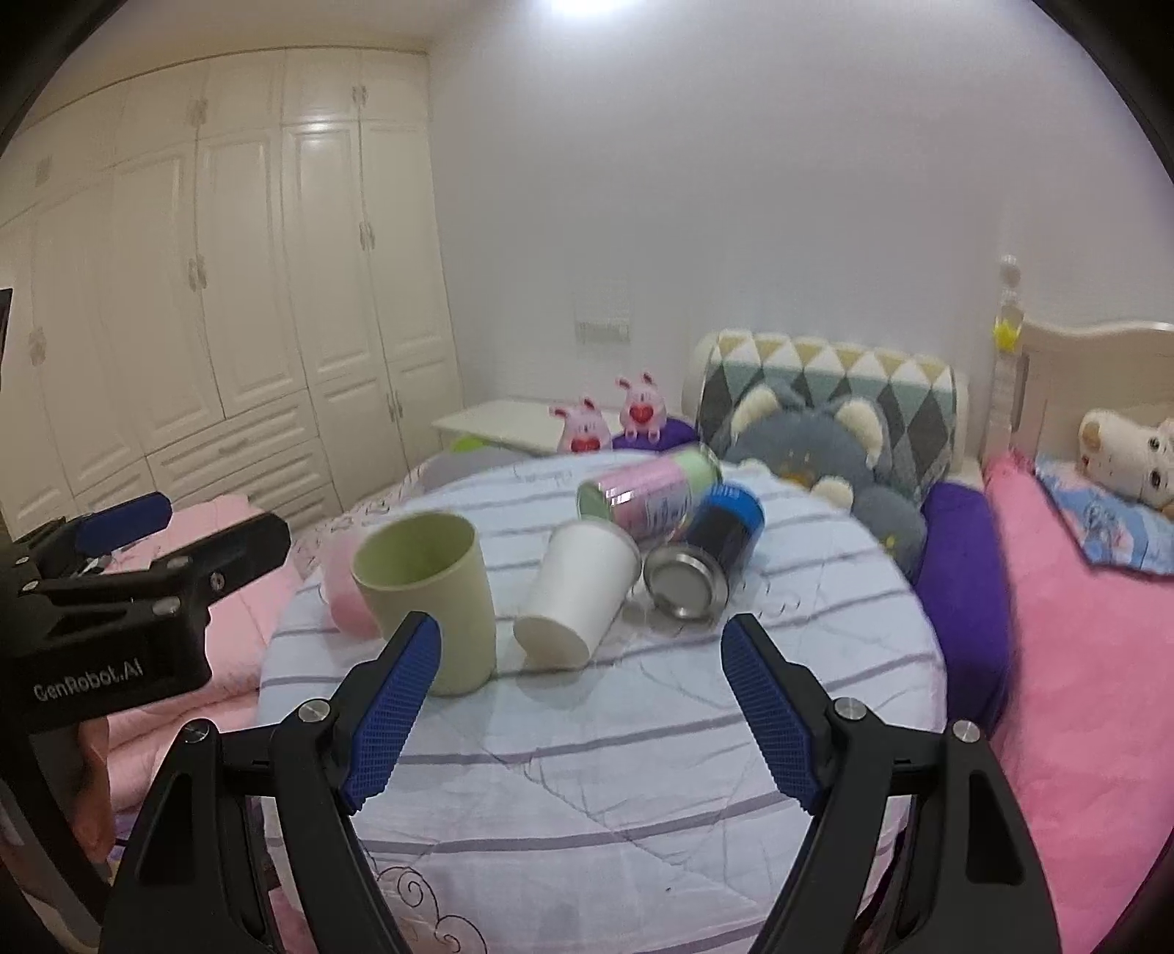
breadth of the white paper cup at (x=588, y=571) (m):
0.057
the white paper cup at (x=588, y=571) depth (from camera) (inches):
11.3
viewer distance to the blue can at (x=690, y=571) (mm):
286
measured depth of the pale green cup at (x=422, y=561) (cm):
27.9
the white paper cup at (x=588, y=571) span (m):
0.106
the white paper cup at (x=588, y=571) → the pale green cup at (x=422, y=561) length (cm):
10.8
